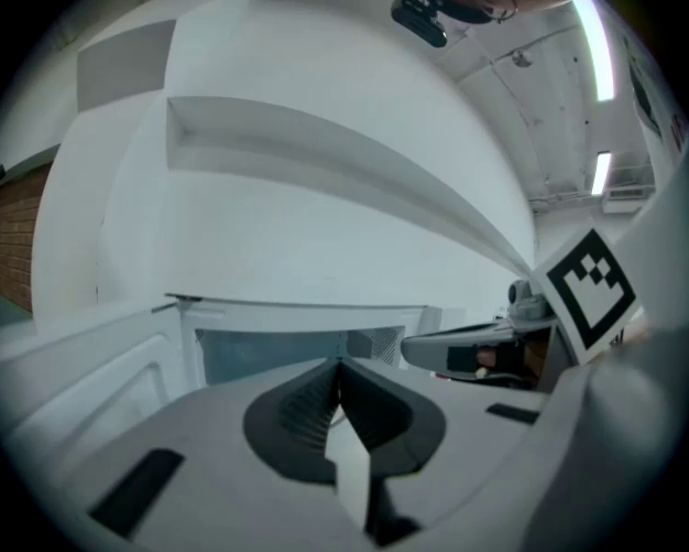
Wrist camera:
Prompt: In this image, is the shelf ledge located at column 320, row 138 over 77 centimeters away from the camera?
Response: Nope.

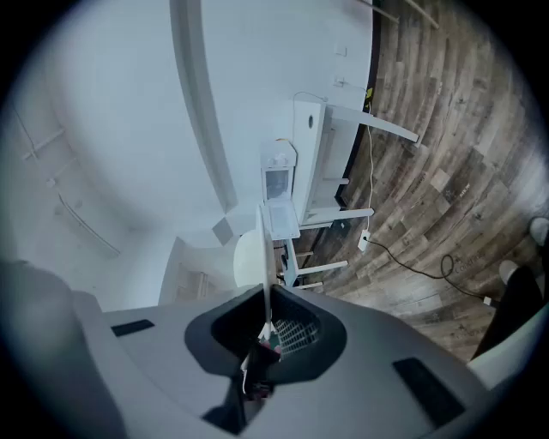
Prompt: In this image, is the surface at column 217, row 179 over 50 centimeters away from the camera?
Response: Yep.

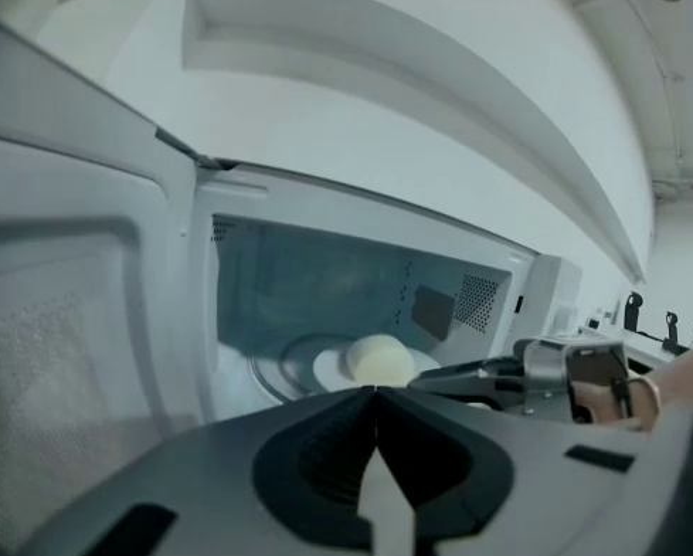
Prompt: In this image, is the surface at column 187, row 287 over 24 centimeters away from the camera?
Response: Nope.

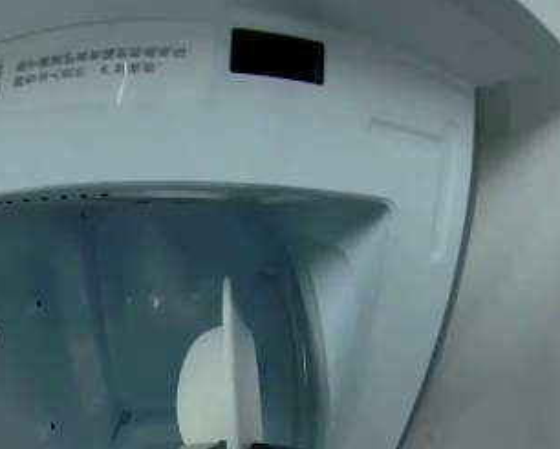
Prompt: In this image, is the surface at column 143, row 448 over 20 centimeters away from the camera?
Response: Yep.

